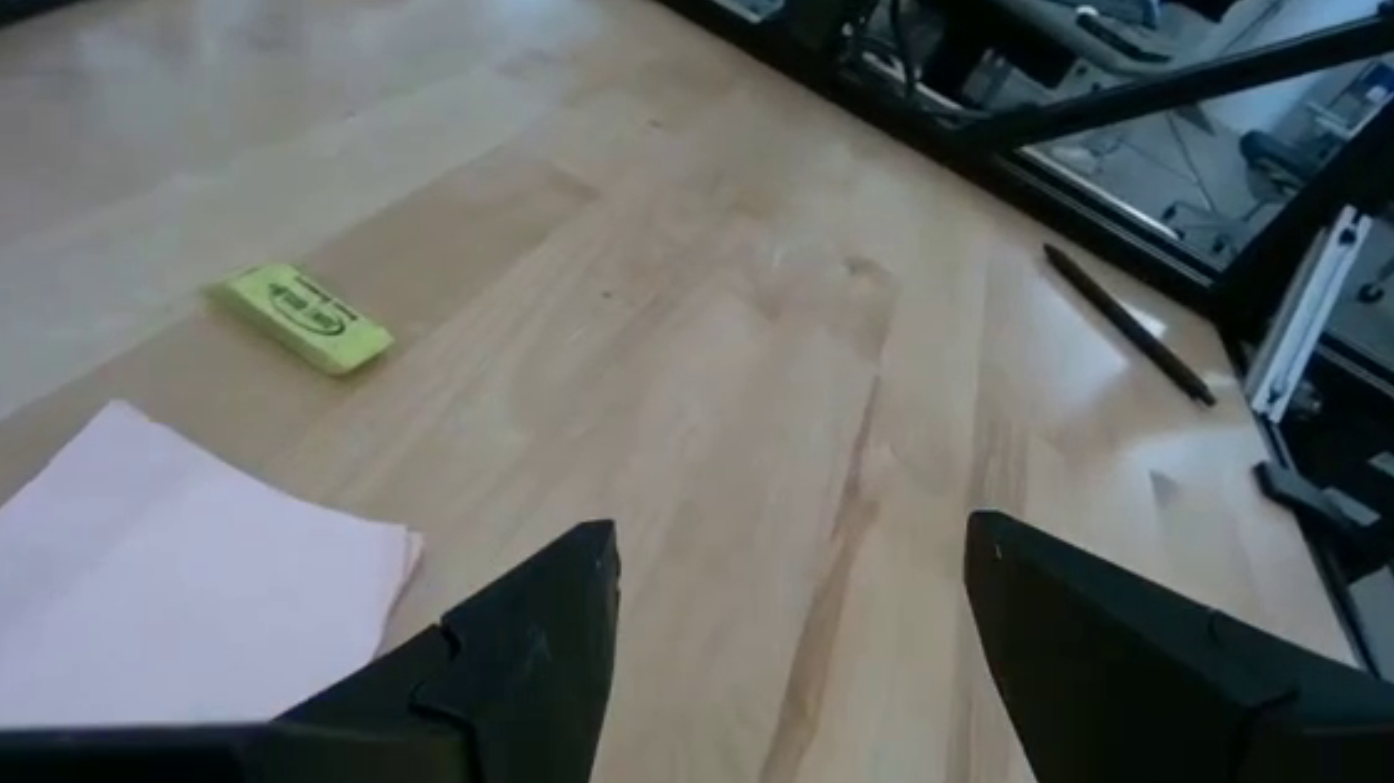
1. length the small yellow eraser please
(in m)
Looks like 0.045 m.
